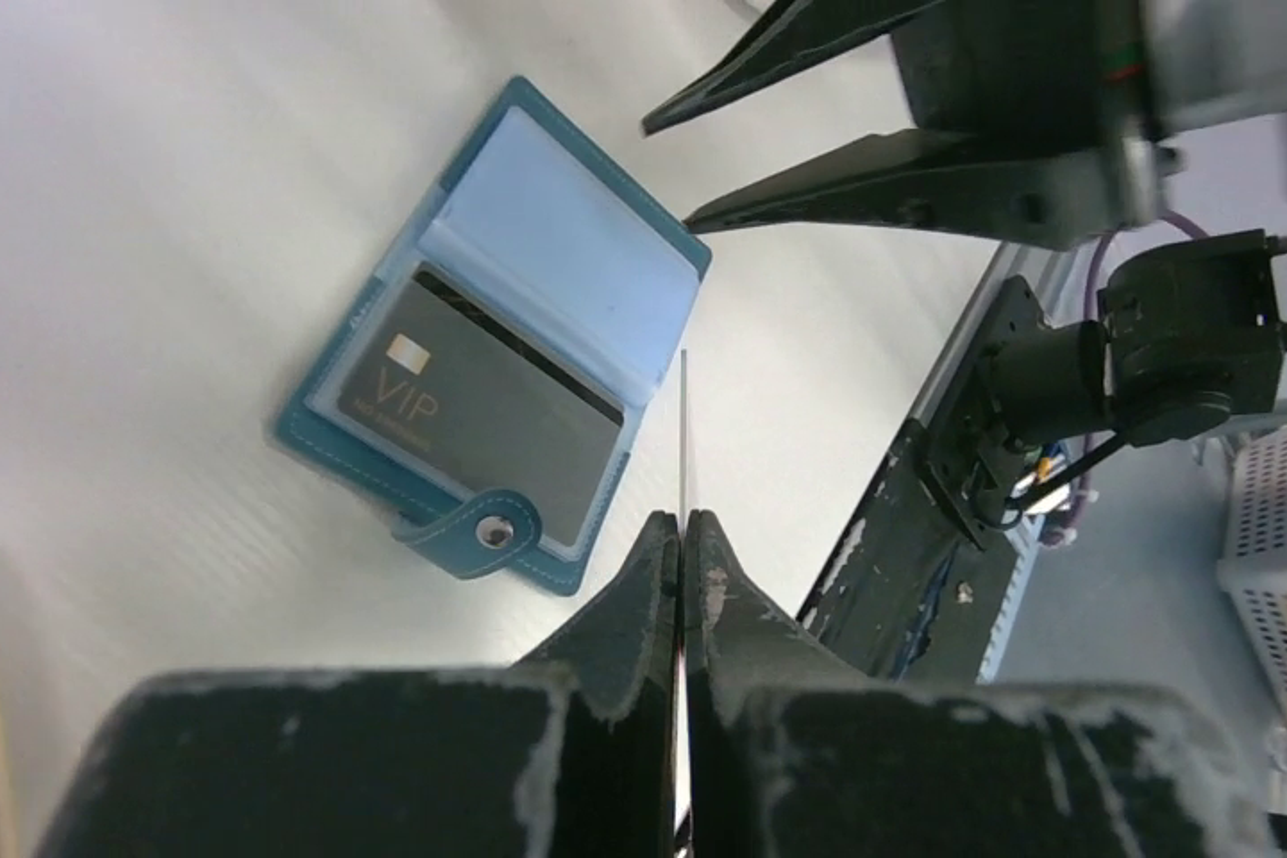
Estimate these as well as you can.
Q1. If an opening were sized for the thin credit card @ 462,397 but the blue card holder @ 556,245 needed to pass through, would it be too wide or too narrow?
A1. too narrow

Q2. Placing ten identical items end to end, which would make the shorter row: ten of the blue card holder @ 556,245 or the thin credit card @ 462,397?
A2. the thin credit card

